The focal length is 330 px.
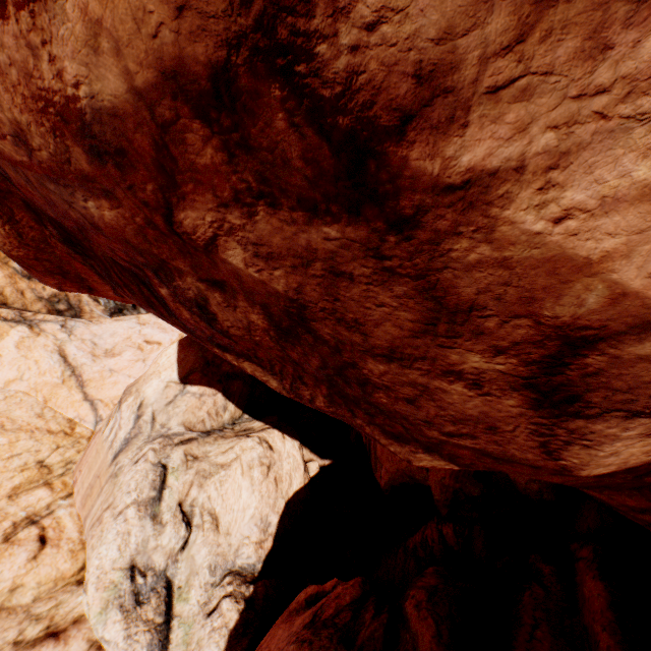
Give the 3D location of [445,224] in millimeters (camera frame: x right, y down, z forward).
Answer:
(469, -397, 1277)

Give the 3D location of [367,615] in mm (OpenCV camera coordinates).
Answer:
(754, 5189, 5816)

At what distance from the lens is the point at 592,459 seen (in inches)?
83.0

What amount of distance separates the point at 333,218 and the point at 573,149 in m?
0.89

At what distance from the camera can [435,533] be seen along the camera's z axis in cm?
881

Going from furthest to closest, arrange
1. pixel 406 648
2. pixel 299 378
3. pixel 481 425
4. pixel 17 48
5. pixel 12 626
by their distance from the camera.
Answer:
pixel 12 626 > pixel 406 648 > pixel 299 378 > pixel 481 425 > pixel 17 48

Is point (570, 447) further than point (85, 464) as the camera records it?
No

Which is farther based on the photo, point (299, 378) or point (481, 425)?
point (299, 378)

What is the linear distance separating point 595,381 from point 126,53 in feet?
8.07

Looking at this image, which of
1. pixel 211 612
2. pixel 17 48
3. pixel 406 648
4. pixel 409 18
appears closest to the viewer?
pixel 409 18

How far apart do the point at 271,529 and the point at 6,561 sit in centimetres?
754

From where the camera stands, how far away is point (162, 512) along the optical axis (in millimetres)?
8805

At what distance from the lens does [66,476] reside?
11992mm

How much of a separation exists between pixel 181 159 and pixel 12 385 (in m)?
17.5

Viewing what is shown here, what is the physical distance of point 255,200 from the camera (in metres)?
1.63

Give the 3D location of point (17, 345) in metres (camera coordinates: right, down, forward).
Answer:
(-13.07, 0.84, 13.83)

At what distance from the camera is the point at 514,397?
192 cm

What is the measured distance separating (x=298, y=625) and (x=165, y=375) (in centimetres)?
801

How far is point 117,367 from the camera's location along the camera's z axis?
1465 cm

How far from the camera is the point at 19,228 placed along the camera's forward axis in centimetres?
359

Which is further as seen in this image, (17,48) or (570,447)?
(570,447)

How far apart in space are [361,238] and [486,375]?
1078mm

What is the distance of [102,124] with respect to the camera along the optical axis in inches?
57.4
